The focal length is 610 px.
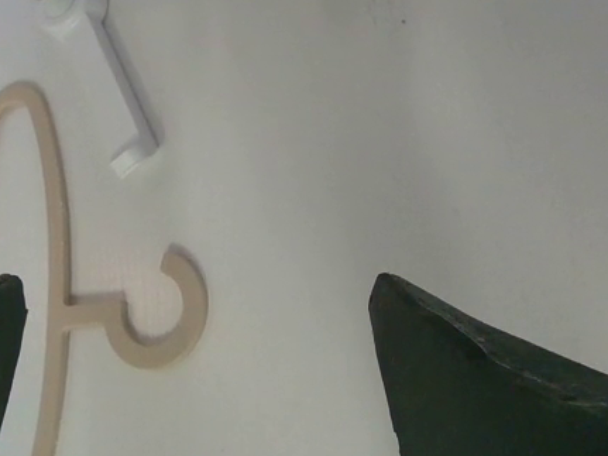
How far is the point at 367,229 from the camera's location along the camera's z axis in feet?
1.18

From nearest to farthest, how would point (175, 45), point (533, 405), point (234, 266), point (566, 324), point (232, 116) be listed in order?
point (533, 405) → point (566, 324) → point (234, 266) → point (232, 116) → point (175, 45)

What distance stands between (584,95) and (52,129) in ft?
1.24

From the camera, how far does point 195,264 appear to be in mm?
397

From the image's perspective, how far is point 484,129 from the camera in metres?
0.35

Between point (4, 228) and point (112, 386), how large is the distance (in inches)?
6.94

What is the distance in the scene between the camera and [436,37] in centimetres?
37.6

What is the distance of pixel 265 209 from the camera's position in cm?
38.8

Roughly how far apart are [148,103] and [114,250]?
114 mm

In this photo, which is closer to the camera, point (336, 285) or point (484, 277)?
point (484, 277)

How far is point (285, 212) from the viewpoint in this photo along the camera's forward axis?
382 millimetres

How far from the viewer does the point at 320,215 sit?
0.37 metres

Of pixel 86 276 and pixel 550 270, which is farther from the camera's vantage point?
pixel 86 276

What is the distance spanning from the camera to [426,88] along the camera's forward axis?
1.214ft

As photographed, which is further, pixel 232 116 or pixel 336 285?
pixel 232 116

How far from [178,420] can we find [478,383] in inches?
12.17

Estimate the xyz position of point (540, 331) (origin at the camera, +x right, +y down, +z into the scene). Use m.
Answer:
(0.113, 0.050, 0.317)

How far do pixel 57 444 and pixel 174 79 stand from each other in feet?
0.90

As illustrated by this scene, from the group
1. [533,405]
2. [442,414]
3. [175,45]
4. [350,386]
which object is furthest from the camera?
[175,45]

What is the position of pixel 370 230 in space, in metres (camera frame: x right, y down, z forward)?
(0.036, 0.001, 0.360)

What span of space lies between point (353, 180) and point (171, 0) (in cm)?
22.2

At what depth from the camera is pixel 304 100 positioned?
39.8 centimetres

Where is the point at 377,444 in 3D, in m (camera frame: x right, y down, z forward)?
(0.037, 0.113, 0.329)
